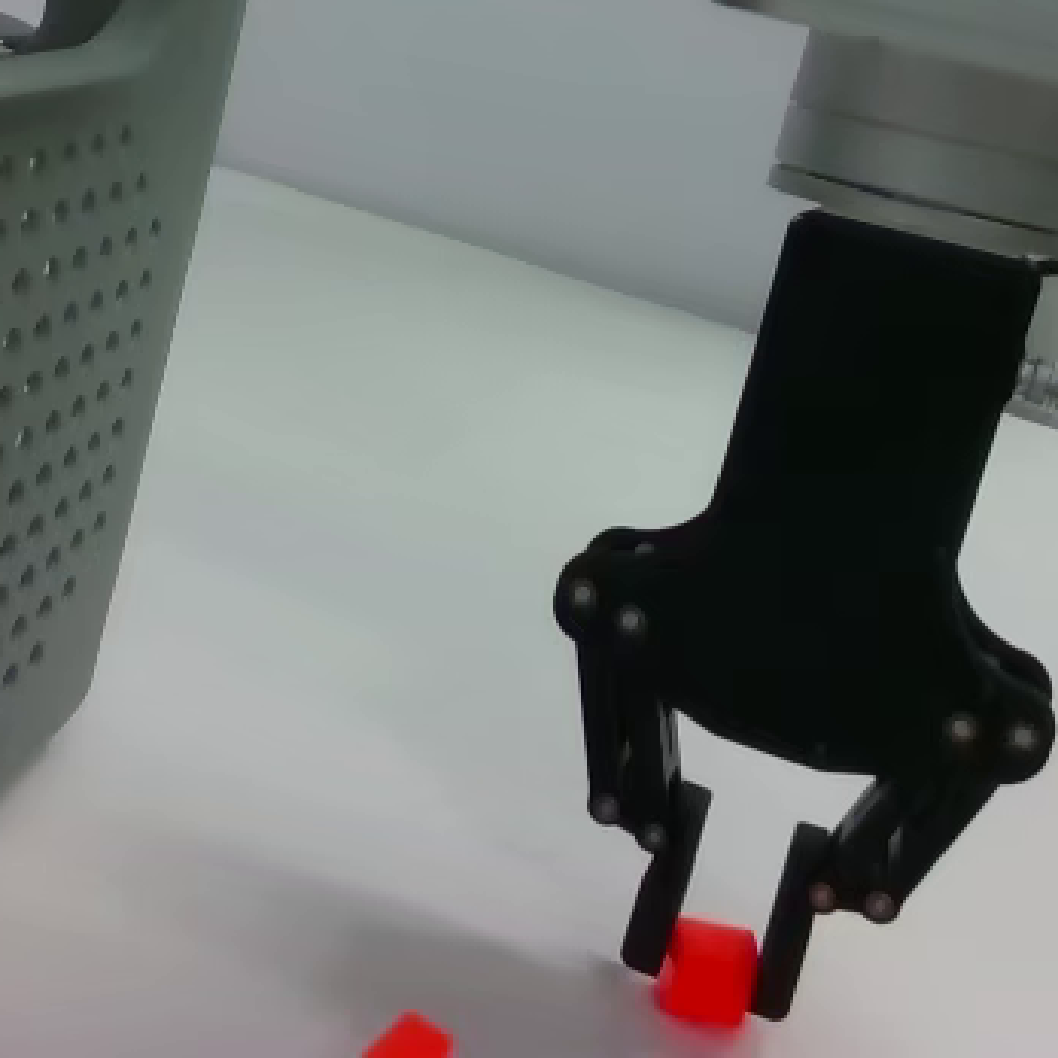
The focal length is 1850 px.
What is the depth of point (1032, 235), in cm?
28.6
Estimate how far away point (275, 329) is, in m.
0.69
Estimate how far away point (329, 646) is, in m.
0.46
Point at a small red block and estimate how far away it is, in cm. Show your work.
Position in the image: (706, 980)
Opposite edges: (663, 966), (753, 982)
Span in the image = √((753 − 663)² + (982 − 966)²) = 91 px
Actual span ≈ 1.7 cm
Distance = focal length × actual span / span in the image = 1850 × 1.7 / 91 = 34.6 cm
